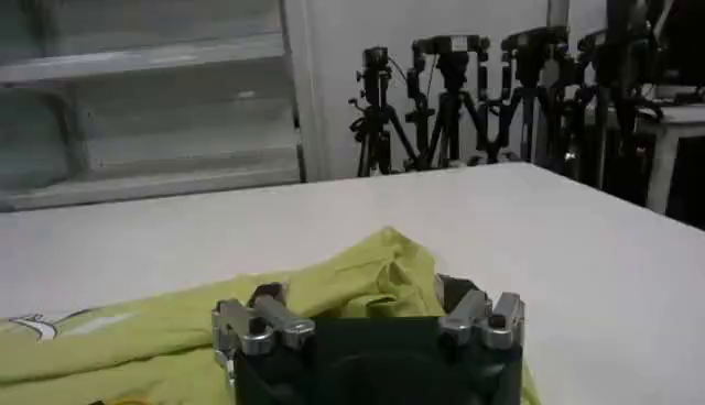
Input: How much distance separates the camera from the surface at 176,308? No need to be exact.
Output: 31 centimetres.
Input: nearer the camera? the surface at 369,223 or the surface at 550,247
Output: The surface at 550,247.
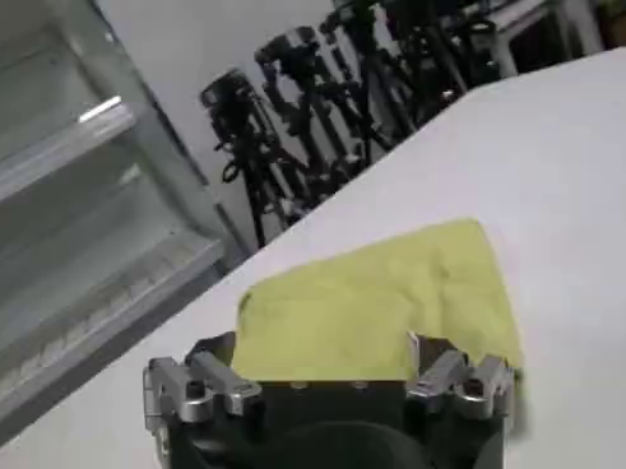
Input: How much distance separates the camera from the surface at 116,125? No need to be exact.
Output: 90 centimetres.
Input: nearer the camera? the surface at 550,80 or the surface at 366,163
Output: The surface at 550,80.
